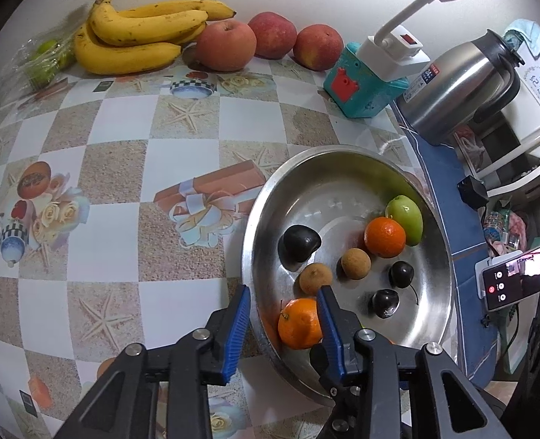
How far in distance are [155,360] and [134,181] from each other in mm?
146

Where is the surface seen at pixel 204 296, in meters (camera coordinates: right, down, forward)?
(-0.046, 0.054, 0.152)

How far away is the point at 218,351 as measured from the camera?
0.232 ft

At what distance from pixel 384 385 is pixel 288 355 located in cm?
10.5

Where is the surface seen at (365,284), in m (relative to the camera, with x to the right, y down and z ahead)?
(0.088, 0.060, 0.193)

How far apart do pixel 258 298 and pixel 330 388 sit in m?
0.069

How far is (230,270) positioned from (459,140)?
0.599 meters

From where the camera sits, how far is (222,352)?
70mm

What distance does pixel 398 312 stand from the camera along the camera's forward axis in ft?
0.632

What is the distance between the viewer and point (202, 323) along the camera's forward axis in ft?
0.475

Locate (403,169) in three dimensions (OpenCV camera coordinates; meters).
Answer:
(0.180, -0.070, 0.271)

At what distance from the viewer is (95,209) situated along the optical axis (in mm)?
146

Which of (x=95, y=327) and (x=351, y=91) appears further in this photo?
(x=351, y=91)

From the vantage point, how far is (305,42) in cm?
25.4

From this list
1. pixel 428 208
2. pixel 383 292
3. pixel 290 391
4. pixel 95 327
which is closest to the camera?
pixel 95 327

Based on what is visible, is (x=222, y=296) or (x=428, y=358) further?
(x=222, y=296)

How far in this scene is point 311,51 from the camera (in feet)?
0.854

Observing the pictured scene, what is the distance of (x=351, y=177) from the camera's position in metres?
0.217

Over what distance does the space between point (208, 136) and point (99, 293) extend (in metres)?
0.160

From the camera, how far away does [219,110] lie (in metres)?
0.210

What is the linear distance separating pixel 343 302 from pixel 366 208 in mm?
101

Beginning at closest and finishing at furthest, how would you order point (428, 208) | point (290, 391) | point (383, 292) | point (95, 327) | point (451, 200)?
point (95, 327) → point (290, 391) → point (383, 292) → point (428, 208) → point (451, 200)

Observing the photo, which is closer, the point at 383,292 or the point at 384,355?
the point at 384,355
